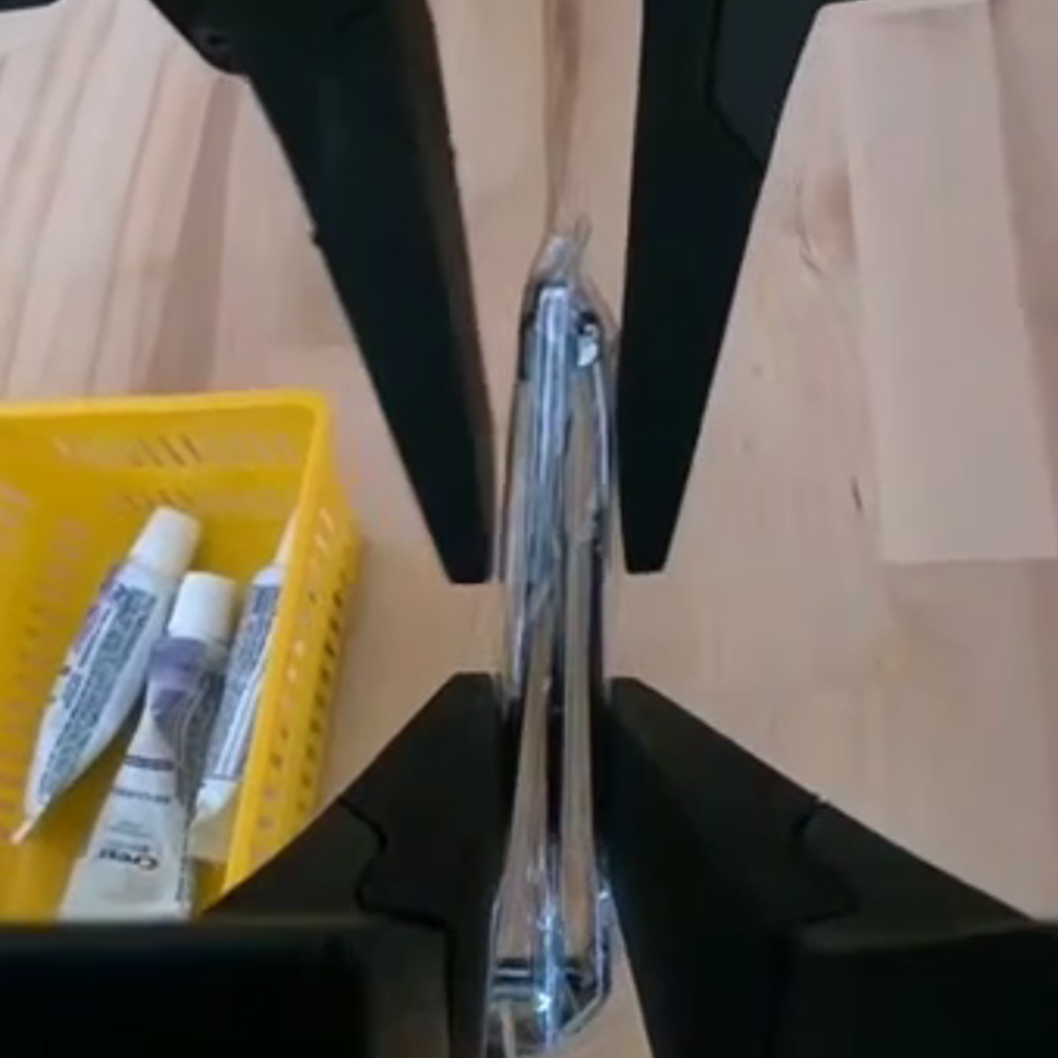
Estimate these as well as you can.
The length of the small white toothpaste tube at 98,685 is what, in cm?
About 8.9 centimeters
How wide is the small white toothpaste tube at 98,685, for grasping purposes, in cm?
About 2.1 centimeters
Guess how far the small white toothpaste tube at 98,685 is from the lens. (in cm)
About 27.6 centimeters
